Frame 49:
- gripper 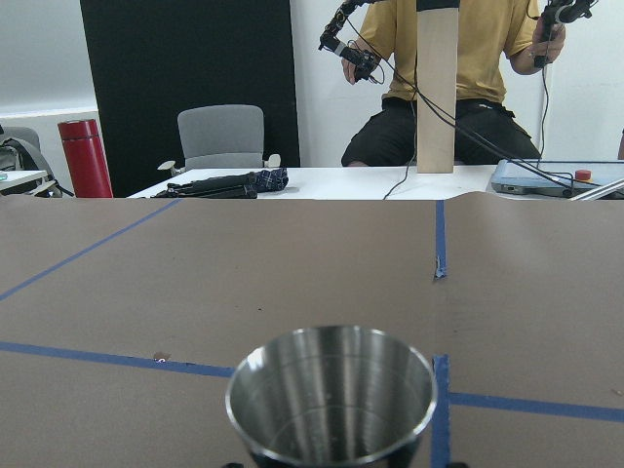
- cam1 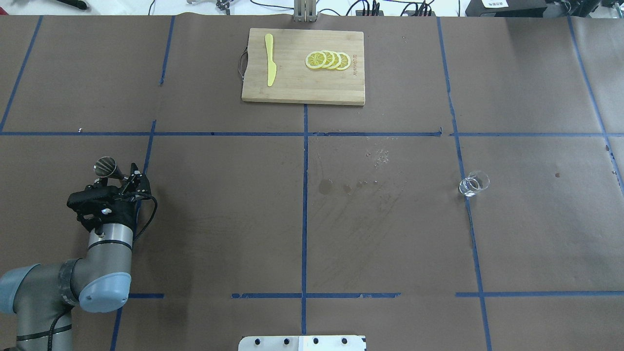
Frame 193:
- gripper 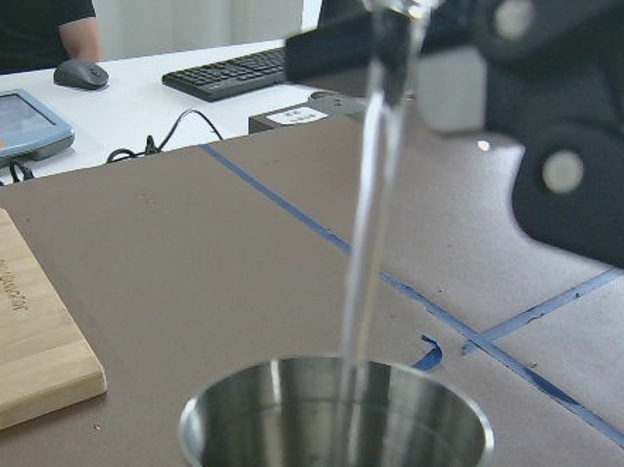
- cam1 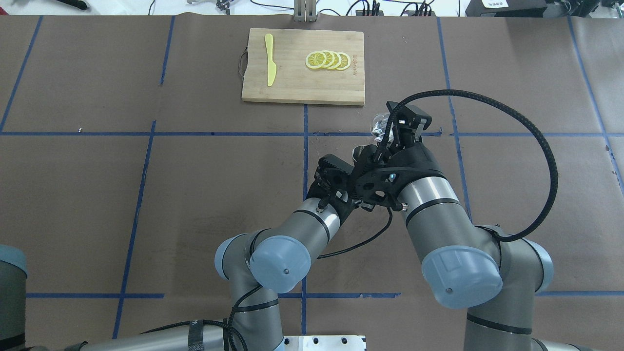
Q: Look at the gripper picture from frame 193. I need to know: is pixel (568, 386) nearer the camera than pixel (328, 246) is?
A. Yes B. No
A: A
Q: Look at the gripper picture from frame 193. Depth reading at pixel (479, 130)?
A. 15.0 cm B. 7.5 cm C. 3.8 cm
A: A
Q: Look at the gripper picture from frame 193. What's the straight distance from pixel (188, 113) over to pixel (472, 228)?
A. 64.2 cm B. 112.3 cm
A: A
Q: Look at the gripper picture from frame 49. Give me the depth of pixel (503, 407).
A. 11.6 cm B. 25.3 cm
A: B
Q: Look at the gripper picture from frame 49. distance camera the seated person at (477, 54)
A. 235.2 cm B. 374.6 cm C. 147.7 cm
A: C
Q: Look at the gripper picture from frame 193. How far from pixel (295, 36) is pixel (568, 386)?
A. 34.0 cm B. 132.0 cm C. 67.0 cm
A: A
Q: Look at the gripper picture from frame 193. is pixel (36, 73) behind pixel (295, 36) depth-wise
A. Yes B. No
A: A
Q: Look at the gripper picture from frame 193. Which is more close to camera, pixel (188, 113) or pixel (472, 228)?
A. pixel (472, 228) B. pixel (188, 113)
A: A
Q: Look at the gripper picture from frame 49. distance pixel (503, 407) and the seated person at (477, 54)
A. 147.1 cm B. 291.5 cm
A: A
